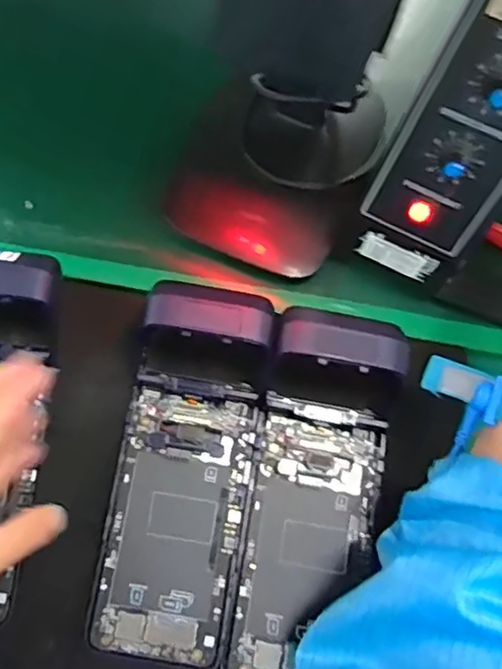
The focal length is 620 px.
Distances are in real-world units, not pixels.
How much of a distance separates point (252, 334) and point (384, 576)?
15.3 cm

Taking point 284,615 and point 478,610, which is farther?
point 284,615

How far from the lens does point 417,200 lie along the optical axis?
377 mm

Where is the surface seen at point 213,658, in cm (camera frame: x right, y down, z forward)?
(-2.1, 18.5, 34.4)

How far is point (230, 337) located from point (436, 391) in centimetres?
12.3

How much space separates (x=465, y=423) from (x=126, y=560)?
20.7cm

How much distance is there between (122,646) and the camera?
33.8 centimetres

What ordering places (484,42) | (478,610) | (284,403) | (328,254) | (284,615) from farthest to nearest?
(328,254), (284,403), (284,615), (484,42), (478,610)

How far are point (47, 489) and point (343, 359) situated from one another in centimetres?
20.4

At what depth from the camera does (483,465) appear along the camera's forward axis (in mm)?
313

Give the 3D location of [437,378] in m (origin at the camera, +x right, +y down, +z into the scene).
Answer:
(0.107, 0.026, 0.371)

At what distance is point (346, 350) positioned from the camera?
0.378 meters

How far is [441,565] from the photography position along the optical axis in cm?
29.7

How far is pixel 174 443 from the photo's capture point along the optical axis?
377mm

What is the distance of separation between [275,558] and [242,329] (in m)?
0.138

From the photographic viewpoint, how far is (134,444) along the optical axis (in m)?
0.377

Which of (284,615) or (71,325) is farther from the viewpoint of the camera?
(71,325)

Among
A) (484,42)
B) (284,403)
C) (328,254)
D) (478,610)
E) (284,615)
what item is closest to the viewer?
(478,610)

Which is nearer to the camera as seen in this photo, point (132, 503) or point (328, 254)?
point (132, 503)

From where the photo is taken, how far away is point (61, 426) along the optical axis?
1.305ft

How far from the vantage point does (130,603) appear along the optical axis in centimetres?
34.7

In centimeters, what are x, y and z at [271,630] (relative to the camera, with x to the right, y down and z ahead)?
(1.1, 17.1, 35.1)

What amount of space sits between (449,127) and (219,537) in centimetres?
26.2
